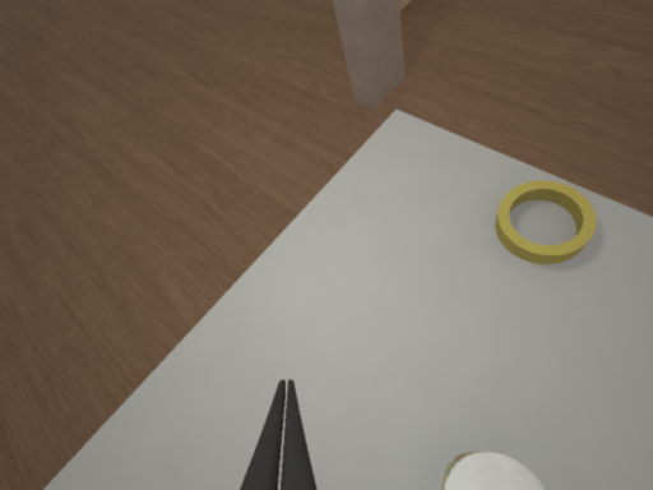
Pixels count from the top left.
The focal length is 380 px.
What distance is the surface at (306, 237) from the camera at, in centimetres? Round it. approx. 54 cm
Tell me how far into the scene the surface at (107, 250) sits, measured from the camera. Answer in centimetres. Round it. approx. 157 cm
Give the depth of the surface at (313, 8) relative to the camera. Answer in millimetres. approx. 2018 mm
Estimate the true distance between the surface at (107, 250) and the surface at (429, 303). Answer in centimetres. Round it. approx. 151 cm
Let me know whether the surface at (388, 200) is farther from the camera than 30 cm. yes
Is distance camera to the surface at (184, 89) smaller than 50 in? no
